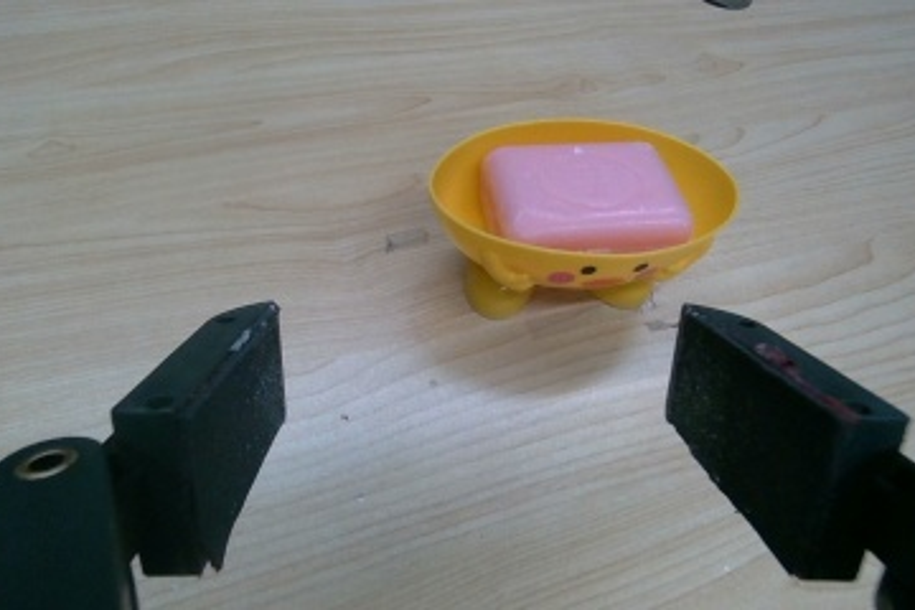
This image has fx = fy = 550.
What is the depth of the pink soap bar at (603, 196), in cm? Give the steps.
Real size: about 7.7 cm
Edge pixels: (484, 196), (679, 196)
Size in the image = 679 - 484 = 195 px
Distance from the camera = focal length * real size / size in the image = 550 * 7.7 / 195 = 21.7 cm
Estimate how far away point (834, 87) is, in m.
0.377
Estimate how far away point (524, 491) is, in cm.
20.5
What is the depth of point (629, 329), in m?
0.249
